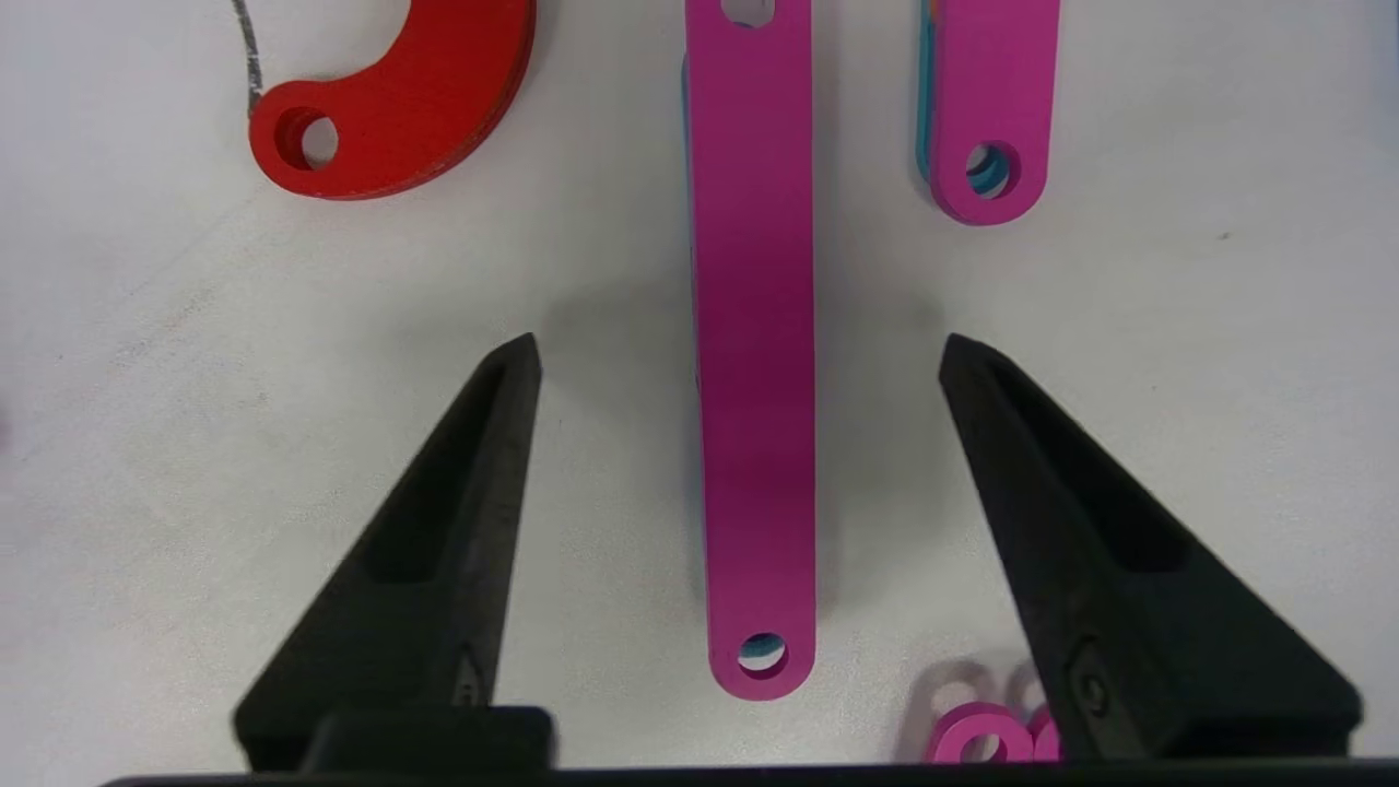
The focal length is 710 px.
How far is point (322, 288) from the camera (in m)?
0.13
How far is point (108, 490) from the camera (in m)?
0.13
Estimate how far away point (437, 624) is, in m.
0.07
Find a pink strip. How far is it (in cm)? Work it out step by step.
Pixel: (750, 63)
Opposite edges: (697, 350), (813, 347)
Apparent size = √((813 - 697)² + (350 - 347)²) = 116 px
Actual size ≈ 2.0 cm
Distance = focal length × actual size / apparent size = 710 × 2.0 / 116 = 12.2 cm
